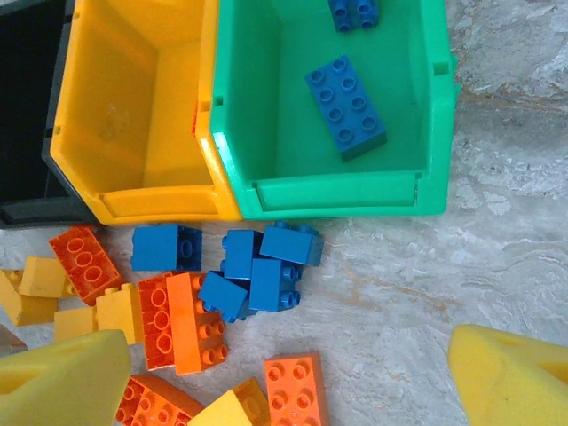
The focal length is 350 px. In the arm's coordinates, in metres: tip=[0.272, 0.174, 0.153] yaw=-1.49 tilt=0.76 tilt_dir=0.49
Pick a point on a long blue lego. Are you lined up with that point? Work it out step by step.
Long blue lego: pixel (346, 106)
Spot straight below the gripper: (366, 317)
Gap right in the image ≈ 0.002 m
Gap up in the image ≈ 0.133 m
Image right, in the arm's axes = (cos(yaw), sin(yaw)) = (cos(-1.49), sin(-1.49)) = (0.081, -0.997)
Image up, in the arm's axes = (-sin(yaw), cos(yaw)) = (0.997, 0.081)
Move = gap right · image right + gap up · image up = 0.002 · (0.081, -0.997) + 0.133 · (0.997, 0.081) = (0.133, 0.009) m
Target = tip + move = (0.272, 0.174) + (0.133, 0.009) = (0.405, 0.183) m
Distance to move = √(0.133² + 0.009²) = 0.133 m
Lined up (within 0.02 m)? 0.133 ≥ 0.02, so no
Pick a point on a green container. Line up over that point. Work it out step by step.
Green container: pixel (337, 198)
Spot straight below the gripper: (366, 317)
Gap right in the image ≈ -0.005 m
Gap up in the image ≈ 0.069 m
Image right, in the arm's axes = (cos(yaw), sin(yaw)) = (cos(-1.49), sin(-1.49)) = (0.081, -0.997)
Image up, in the arm's axes = (-sin(yaw), cos(yaw)) = (0.997, 0.081)
Move = gap right · image right + gap up · image up = -0.005 · (0.081, -0.997) + 0.069 · (0.997, 0.081) = (0.068, 0.011) m
Target = tip + move = (0.272, 0.174) + (0.068, 0.011) = (0.340, 0.185) m
Distance to move = √(0.068² + 0.011²) = 0.069 m
Lined up before the move (within 0.02 m)? 0.069 ≥ 0.02, so no
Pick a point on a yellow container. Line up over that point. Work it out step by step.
Yellow container: pixel (134, 200)
Spot straight below the gripper: (366, 317)
Gap right in the image ≈ -0.147 m
Gap up in the image ≈ 0.082 m
Image right, in the arm's axes = (cos(yaw), sin(yaw)) = (cos(-1.49), sin(-1.49)) = (0.081, -0.997)
Image up, in the arm's axes = (-sin(yaw), cos(yaw)) = (0.997, 0.081)
Move = gap right · image right + gap up · image up = -0.147 · (0.081, -0.997) + 0.082 · (0.997, 0.081) = (0.070, 0.153) m
Target = tip + move = (0.272, 0.174) + (0.070, 0.153) = (0.342, 0.327) m
Distance to move = √(0.070² + 0.153²) = 0.168 m
Lined up before the move (within 0.02 m)? 0.168 ≥ 0.02, so no
